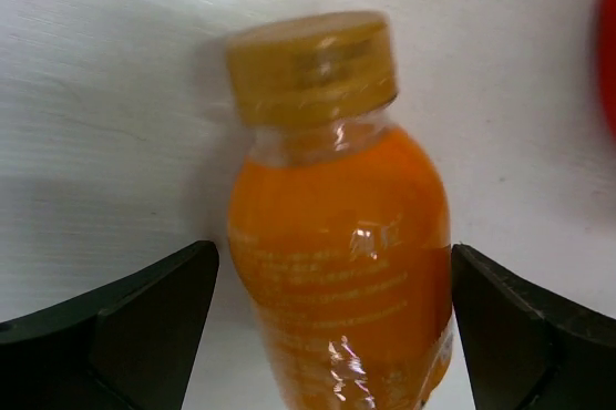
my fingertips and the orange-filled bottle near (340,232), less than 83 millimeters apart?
Yes.
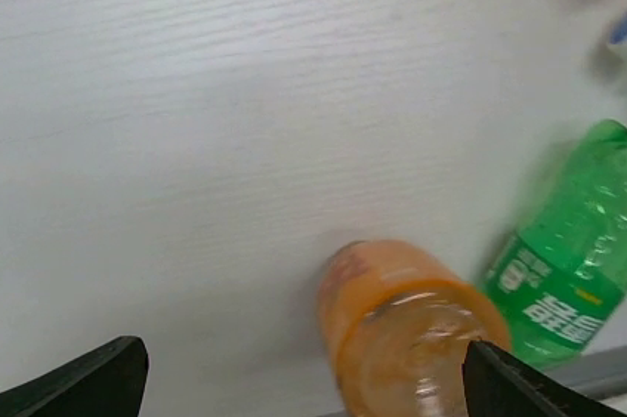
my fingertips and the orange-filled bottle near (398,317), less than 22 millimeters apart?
No.
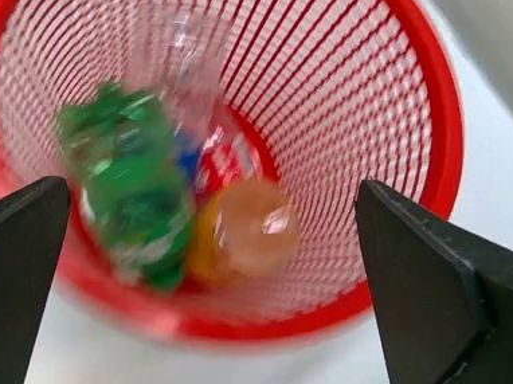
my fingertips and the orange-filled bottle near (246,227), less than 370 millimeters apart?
Yes.
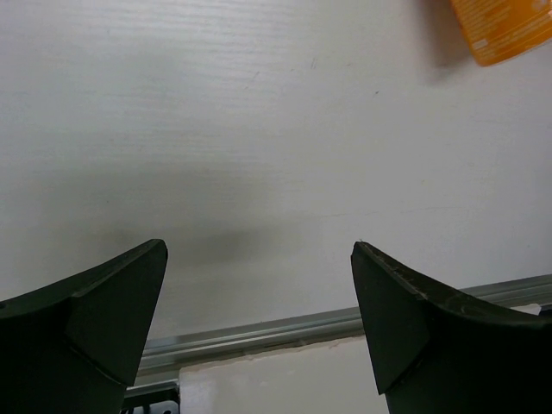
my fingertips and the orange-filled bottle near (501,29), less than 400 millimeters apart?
Yes.
